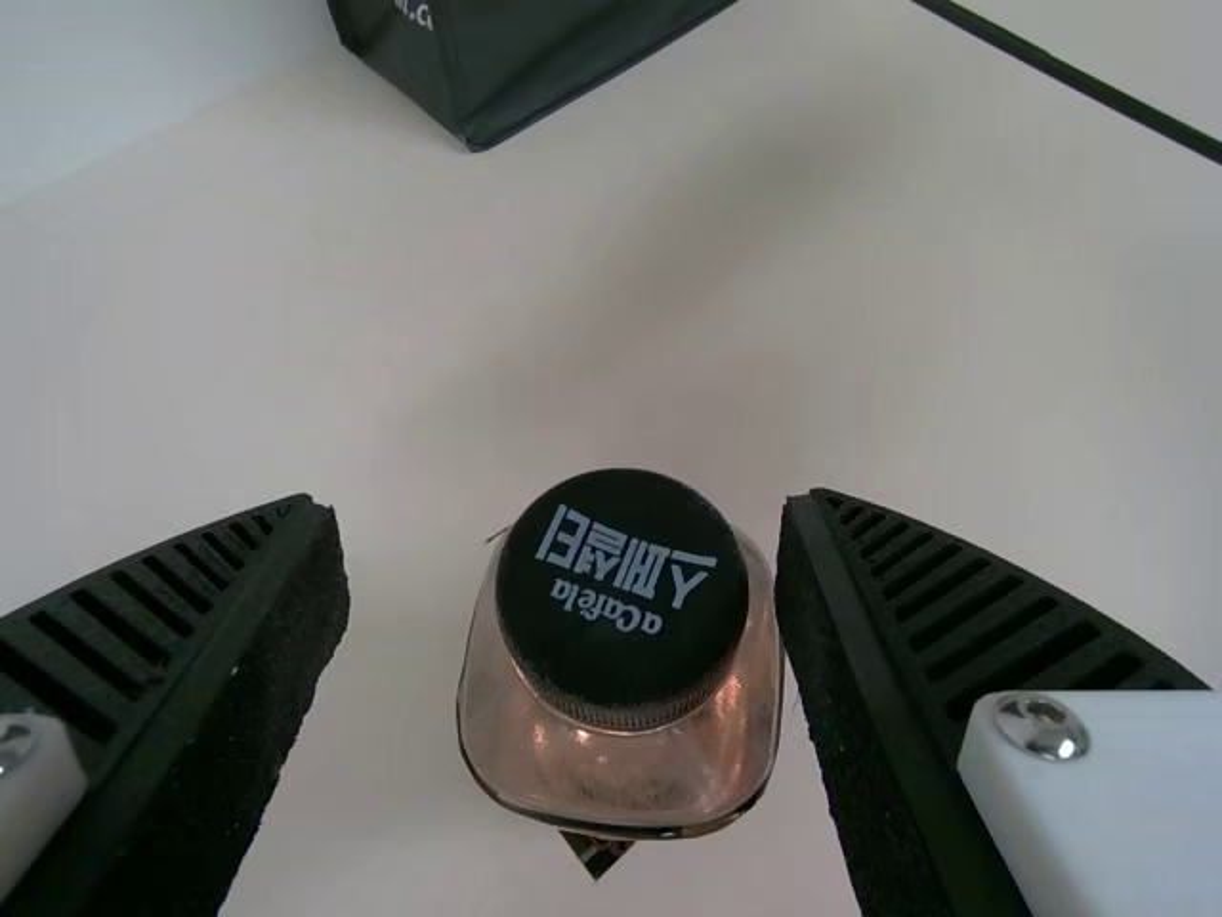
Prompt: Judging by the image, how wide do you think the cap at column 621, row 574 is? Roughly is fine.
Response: approximately 4 cm

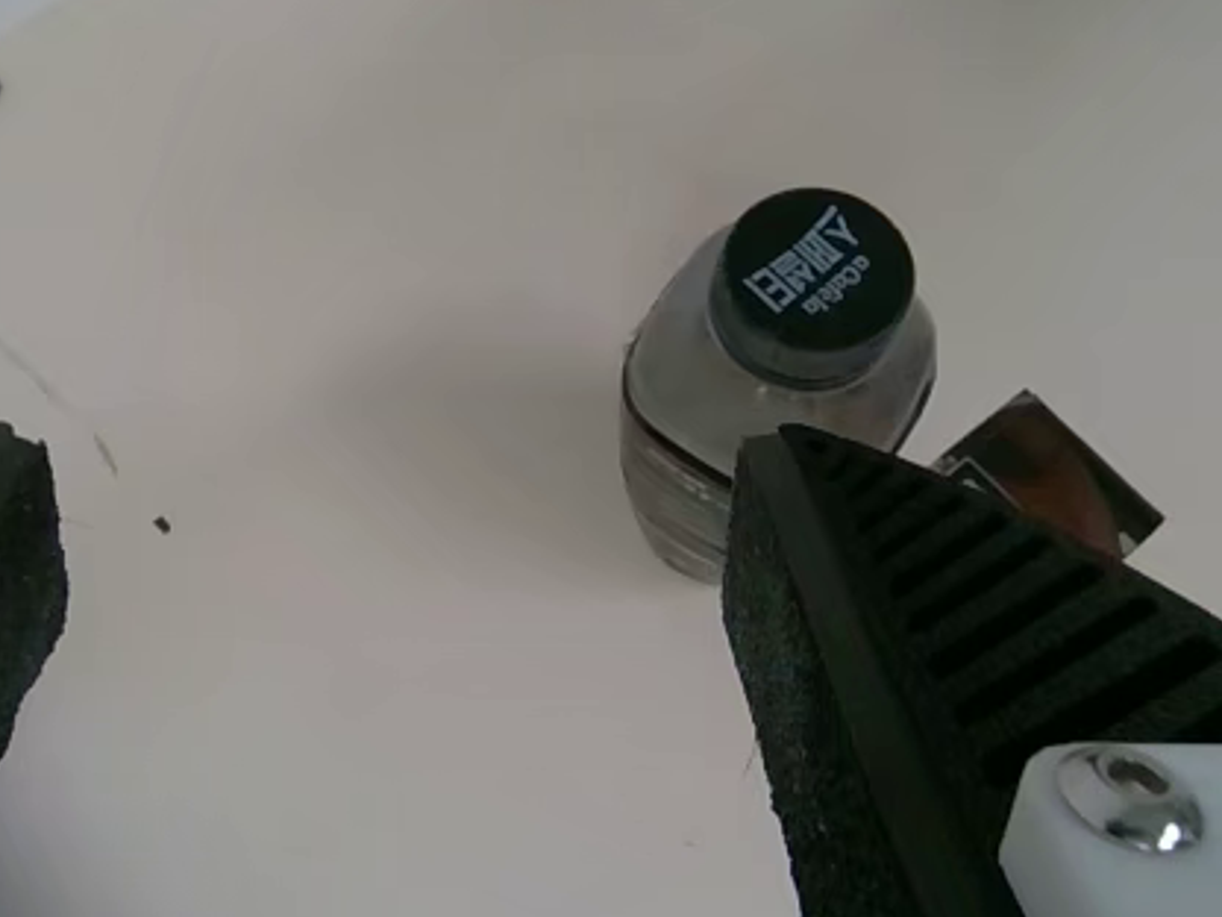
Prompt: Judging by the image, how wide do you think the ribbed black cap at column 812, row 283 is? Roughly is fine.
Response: approximately 4 cm

